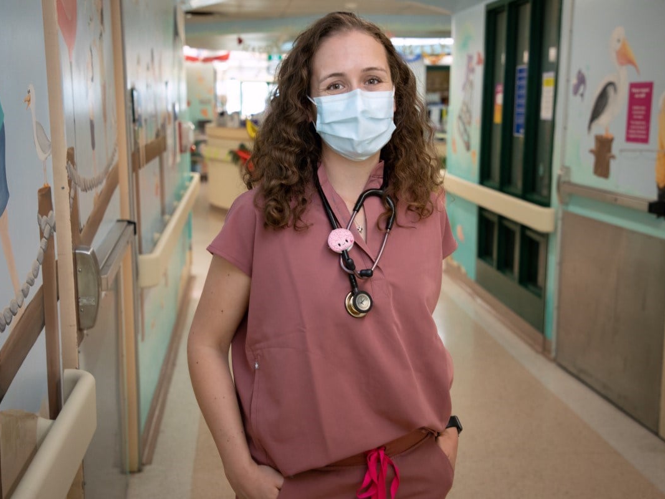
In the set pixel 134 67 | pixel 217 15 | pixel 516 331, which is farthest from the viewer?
pixel 217 15

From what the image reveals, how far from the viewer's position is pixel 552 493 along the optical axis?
3288 millimetres

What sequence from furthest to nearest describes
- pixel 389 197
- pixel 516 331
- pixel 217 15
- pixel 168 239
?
pixel 217 15 > pixel 516 331 > pixel 168 239 > pixel 389 197

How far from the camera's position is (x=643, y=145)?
12.7 ft

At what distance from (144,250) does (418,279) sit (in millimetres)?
2341

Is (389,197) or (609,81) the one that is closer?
(389,197)

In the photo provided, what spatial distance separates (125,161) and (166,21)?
2.52 meters

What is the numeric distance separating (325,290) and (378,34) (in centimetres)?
60

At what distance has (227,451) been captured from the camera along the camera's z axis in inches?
63.4

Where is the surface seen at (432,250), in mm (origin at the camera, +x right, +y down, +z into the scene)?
(221, 2, 1706)

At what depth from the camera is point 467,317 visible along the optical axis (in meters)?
5.99

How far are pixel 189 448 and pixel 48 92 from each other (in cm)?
254

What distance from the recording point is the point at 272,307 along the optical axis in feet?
5.10

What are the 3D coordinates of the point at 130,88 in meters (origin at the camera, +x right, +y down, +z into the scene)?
(-0.80, -0.64, 3.08)

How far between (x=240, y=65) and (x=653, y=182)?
1779 centimetres

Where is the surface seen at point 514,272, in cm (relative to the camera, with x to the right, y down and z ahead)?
(142, 18, 601)

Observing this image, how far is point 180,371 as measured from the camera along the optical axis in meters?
4.88

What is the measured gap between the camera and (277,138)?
67.6 inches

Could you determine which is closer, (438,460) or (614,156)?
(438,460)

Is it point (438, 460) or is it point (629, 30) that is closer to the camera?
point (438, 460)

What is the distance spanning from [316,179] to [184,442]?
8.21ft

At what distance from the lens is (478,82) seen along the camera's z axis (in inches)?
260

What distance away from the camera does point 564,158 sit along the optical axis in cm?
475
